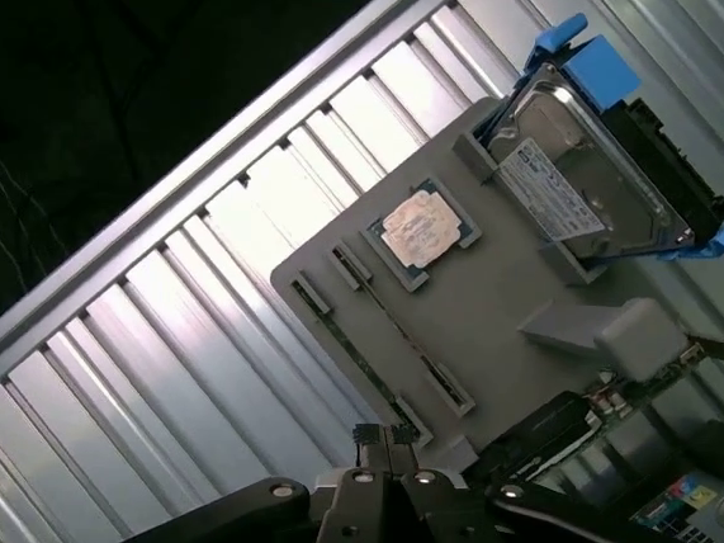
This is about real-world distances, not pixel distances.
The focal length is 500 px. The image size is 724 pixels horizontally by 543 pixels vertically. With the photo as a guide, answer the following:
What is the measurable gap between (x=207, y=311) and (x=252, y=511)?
0.962 ft

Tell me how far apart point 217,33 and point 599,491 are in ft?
3.993

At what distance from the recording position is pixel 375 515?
0.090 meters

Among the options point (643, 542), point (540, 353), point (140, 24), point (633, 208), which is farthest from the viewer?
point (140, 24)

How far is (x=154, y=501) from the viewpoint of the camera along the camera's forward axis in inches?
14.29

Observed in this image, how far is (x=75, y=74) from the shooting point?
4.007 ft

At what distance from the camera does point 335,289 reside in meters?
0.357

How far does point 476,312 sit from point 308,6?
1079 millimetres

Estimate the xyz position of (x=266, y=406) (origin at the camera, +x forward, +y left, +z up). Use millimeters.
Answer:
(364, 70, -100)

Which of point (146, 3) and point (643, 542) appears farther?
point (146, 3)

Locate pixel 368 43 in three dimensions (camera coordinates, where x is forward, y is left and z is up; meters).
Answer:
(0.373, -0.004, 0.168)

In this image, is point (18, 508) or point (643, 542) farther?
point (18, 508)

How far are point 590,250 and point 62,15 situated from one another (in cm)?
142.2

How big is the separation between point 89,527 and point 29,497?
0.052 metres

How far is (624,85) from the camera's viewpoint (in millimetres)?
205

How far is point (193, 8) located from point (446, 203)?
3.699 feet

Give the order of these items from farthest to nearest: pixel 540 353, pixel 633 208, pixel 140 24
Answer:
pixel 140 24 → pixel 540 353 → pixel 633 208

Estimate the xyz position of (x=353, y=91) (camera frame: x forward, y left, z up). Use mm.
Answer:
(370, 7, 131)

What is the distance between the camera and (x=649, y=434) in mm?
357

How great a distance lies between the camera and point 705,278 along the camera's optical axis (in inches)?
14.17

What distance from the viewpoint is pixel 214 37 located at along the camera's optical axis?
3.897ft

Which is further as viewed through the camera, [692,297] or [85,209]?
[85,209]

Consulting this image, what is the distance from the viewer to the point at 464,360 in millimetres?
351
